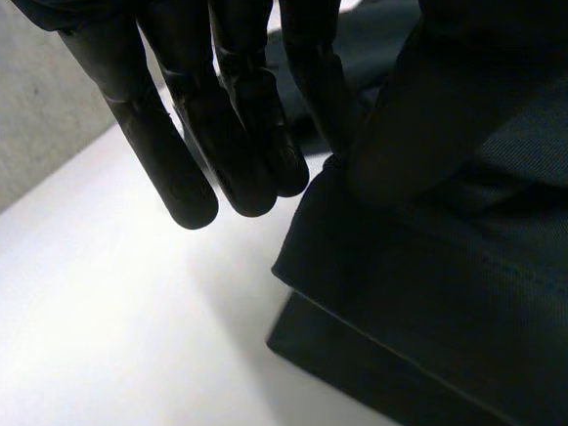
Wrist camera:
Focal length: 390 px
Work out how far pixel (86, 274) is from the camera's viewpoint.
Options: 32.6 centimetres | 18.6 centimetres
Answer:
32.6 centimetres
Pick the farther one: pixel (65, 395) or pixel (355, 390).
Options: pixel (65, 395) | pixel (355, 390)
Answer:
pixel (65, 395)
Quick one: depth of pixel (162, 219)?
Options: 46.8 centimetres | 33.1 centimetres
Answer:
33.1 centimetres
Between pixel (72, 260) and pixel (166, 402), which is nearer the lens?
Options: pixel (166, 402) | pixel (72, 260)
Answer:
pixel (166, 402)
